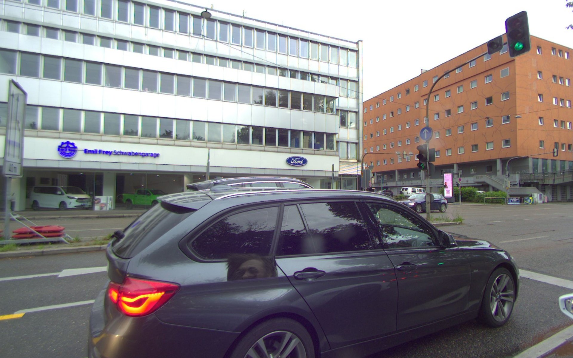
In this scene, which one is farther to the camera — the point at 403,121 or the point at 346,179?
the point at 403,121

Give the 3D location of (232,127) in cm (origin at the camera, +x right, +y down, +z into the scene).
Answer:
(-517, -467, 2678)

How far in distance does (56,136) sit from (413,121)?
68.1 meters

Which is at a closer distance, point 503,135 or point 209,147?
point 209,147

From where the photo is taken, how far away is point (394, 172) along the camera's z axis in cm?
7500

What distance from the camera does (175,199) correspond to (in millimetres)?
1803

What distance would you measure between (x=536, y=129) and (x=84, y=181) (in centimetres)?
6961

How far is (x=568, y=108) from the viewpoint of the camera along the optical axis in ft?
182

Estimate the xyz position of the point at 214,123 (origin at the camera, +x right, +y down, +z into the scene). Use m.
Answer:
(-6.94, -5.26, 27.59)

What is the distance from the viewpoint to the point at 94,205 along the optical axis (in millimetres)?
21531

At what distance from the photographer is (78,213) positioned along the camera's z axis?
17846 millimetres

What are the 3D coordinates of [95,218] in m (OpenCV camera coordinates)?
(-10.15, 1.87, 15.47)

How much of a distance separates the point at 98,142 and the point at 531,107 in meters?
64.2

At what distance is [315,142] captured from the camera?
2865 centimetres

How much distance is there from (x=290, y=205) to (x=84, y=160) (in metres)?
23.9

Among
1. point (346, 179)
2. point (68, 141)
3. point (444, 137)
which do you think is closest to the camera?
point (68, 141)

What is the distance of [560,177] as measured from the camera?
47958mm

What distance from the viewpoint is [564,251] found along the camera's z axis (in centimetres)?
695

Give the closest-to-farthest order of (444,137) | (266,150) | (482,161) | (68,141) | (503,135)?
1. (68,141)
2. (266,150)
3. (503,135)
4. (482,161)
5. (444,137)

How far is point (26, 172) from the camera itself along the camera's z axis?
26.9 m

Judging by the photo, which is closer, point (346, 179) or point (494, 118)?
point (346, 179)

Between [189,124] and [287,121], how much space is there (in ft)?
28.1

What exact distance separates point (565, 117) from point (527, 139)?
12618 millimetres
